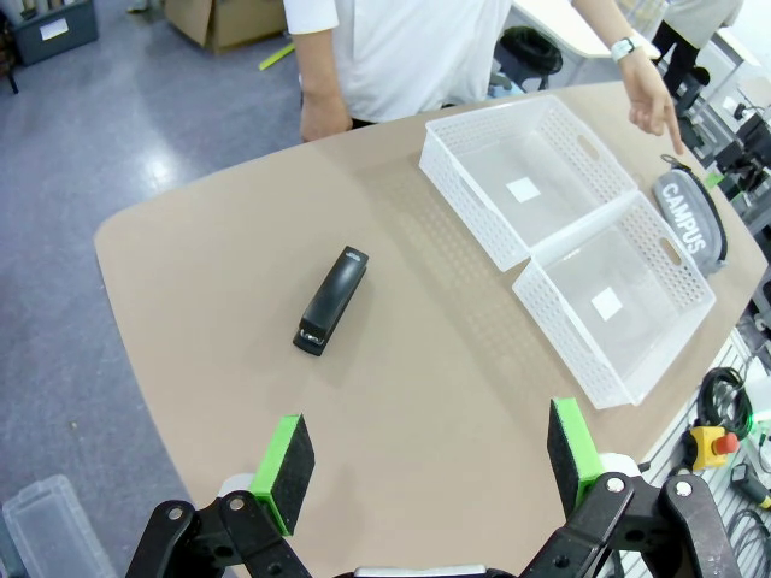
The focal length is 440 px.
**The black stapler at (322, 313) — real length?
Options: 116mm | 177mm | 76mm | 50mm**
116mm

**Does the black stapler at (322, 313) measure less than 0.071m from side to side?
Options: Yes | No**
Yes

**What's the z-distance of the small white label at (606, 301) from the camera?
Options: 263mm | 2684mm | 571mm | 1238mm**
571mm

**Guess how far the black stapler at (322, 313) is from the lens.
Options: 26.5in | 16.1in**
16.1in

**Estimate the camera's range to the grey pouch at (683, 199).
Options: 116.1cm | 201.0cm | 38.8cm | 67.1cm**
67.1cm

